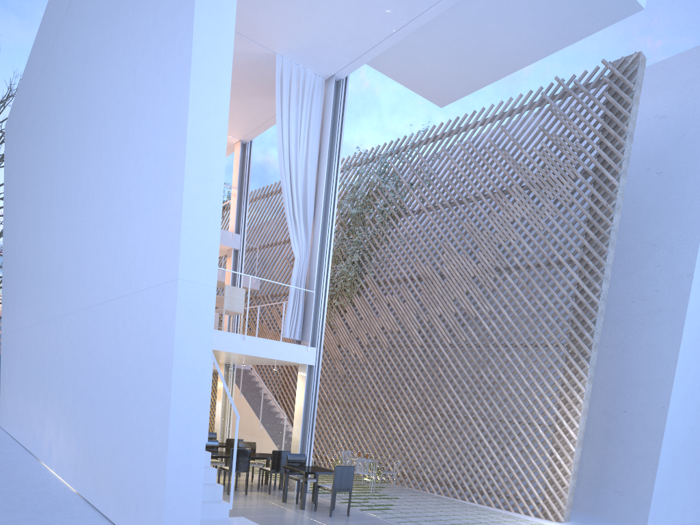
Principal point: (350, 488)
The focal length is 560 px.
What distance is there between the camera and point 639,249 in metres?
5.79

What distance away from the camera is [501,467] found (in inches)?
230

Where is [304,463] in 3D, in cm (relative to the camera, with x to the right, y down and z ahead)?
(-41, -22, 507)

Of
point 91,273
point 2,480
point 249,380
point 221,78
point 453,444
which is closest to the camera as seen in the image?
point 221,78

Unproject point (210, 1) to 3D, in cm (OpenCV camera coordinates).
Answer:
(-62, -216, 250)

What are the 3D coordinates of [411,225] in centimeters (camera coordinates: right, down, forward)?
(73, -311, 665)

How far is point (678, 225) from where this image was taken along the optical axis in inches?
216

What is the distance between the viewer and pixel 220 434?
6.96 m

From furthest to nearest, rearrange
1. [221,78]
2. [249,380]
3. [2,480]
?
[249,380], [2,480], [221,78]

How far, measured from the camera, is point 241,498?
483cm

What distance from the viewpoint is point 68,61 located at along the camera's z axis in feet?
15.1

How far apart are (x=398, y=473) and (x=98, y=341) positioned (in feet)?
12.8

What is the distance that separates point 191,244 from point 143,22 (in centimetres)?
148

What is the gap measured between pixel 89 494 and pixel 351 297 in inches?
182

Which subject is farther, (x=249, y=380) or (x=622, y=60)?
(x=249, y=380)

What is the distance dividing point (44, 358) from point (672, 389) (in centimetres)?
618

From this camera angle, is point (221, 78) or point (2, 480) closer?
point (221, 78)

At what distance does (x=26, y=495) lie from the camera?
161 inches

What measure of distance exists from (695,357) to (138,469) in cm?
549

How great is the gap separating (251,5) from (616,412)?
16.0 feet

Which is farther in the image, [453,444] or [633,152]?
[453,444]

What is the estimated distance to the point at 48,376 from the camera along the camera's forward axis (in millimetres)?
5335

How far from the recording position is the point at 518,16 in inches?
169
